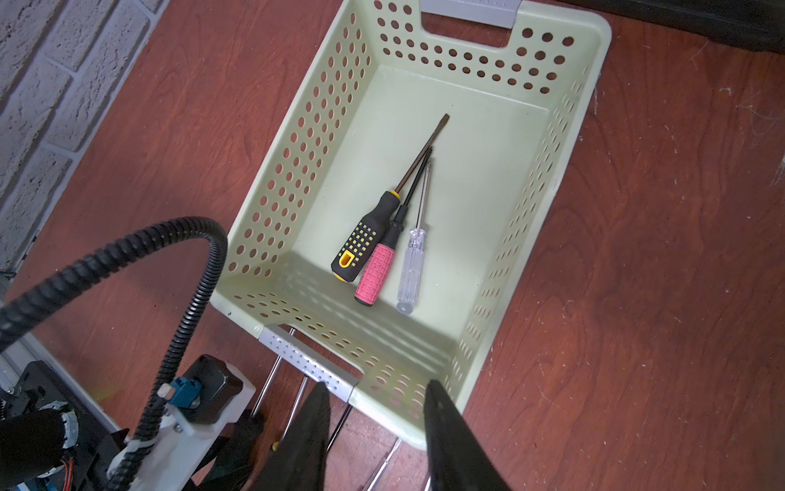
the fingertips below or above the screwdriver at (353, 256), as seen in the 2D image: below
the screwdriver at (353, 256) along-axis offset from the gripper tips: 161mm
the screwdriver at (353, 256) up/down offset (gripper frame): 38mm down
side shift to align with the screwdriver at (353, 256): 29mm to the left
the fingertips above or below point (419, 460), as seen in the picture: above
